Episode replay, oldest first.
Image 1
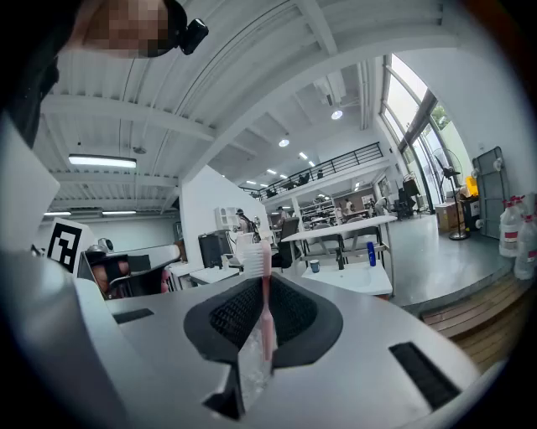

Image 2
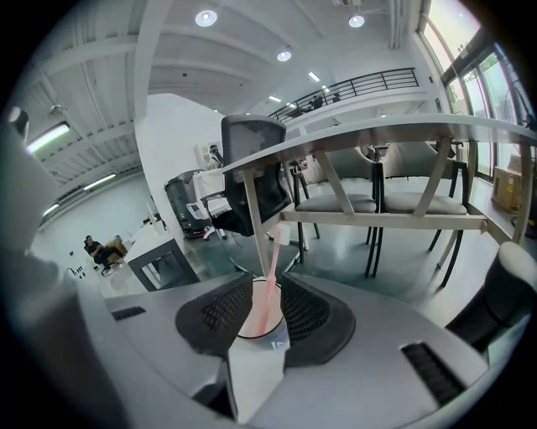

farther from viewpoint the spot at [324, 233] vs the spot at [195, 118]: The spot at [195, 118]
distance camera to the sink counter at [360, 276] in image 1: 0.65 meters
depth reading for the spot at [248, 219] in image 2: 0.63 meters
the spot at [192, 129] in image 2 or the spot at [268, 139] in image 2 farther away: The spot at [192, 129] in image 2
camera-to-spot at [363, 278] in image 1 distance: 0.62 meters
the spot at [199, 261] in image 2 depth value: 1.21 meters
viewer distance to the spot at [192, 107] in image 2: 2.47 meters
